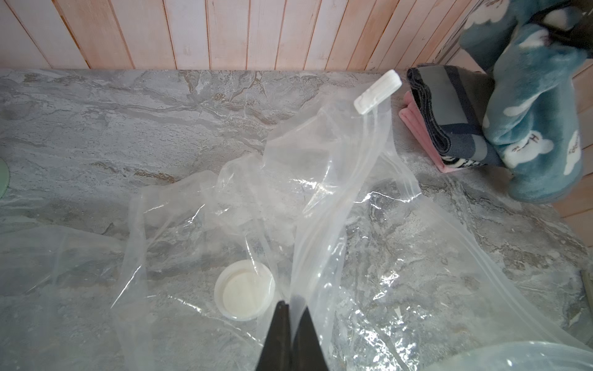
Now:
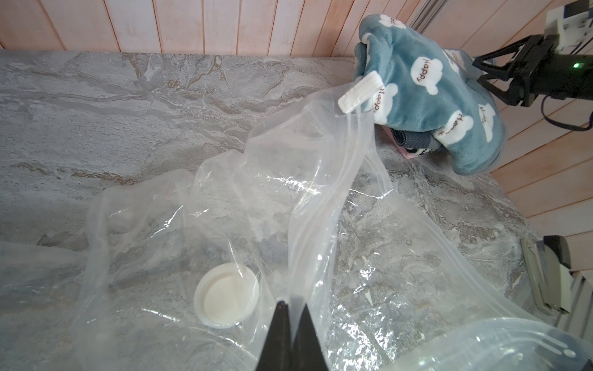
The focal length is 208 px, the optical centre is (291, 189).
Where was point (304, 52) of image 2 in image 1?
[338, 66]
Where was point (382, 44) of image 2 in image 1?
moved
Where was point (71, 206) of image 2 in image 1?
[133, 200]
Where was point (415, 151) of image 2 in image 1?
[455, 162]
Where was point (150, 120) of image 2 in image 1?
[199, 129]
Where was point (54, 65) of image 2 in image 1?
[126, 81]
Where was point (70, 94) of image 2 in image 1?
[137, 105]
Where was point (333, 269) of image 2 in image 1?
[361, 280]
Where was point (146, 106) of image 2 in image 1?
[196, 116]
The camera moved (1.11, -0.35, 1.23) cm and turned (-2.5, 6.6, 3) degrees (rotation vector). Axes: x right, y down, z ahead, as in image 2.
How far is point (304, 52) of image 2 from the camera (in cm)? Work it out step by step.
Match in image 1: (338, 66)
Lens distortion: small, but non-square pixels can throw off triangulation
Depth by eye ~ 51.9 cm
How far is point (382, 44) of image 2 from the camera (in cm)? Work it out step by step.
Match in image 1: it moved, so can't triangulate
Depth by eye ~ 33.5 cm
